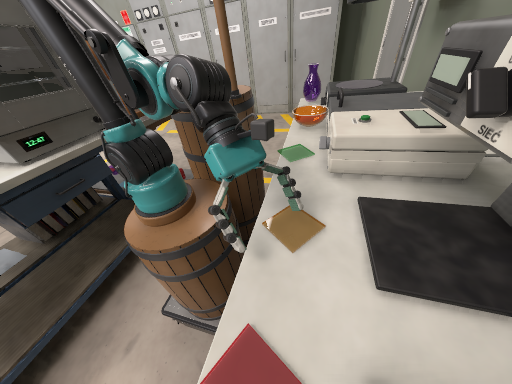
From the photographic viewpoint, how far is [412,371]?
19.9 cm

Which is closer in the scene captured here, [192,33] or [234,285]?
[234,285]

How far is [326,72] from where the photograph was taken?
322.7 centimetres

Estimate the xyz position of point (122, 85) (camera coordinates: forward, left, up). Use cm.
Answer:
(27.9, 20.4, 16.3)

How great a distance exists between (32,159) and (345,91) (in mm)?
1480

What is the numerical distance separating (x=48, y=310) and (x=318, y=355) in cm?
145.3

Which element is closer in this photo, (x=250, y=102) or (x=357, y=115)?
(x=357, y=115)

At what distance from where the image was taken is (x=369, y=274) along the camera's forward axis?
11.13 inches

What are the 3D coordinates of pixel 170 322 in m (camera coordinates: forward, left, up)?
(1.030, 0.483, -0.737)

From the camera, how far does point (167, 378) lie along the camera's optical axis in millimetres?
851

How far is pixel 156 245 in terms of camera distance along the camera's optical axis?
20.86 inches

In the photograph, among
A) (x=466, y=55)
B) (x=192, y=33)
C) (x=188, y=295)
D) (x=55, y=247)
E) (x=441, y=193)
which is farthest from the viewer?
(x=192, y=33)

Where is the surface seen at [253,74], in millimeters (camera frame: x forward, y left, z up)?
(3563, 49, 2294)

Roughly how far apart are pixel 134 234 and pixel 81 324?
1043 mm

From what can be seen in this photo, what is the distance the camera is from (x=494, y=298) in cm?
23.1

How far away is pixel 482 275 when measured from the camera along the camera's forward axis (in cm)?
25.3

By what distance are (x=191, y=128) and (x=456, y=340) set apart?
0.81 meters

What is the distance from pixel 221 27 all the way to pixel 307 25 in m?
3.34

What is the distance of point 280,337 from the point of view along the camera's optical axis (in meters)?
0.23

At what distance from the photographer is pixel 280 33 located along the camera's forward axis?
3.07 meters

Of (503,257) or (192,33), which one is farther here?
(192,33)

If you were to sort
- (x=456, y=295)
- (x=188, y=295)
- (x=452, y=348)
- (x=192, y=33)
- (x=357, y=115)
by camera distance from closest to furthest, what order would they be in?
(x=452, y=348)
(x=456, y=295)
(x=357, y=115)
(x=188, y=295)
(x=192, y=33)

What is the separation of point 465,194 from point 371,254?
11.38 inches
